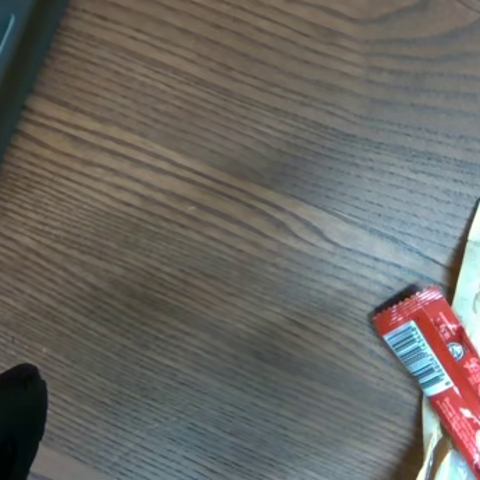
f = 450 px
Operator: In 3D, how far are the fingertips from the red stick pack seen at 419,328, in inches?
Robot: 5.1
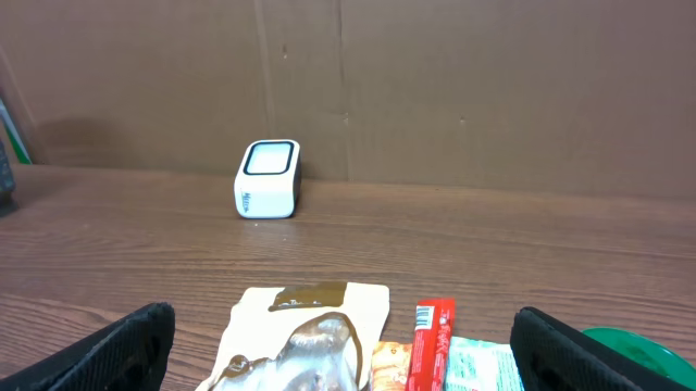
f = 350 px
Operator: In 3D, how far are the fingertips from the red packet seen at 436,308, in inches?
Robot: 8.8
